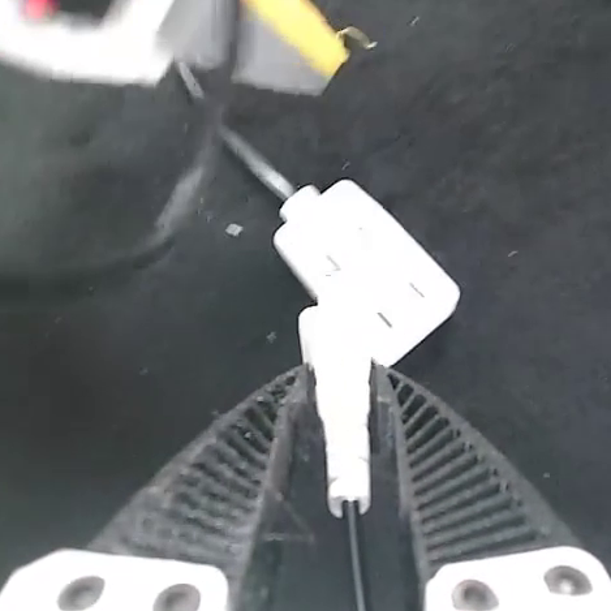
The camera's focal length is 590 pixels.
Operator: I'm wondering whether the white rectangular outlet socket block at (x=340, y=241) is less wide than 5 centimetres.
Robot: Yes.
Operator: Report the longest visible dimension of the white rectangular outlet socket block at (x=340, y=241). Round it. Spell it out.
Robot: Five centimetres.
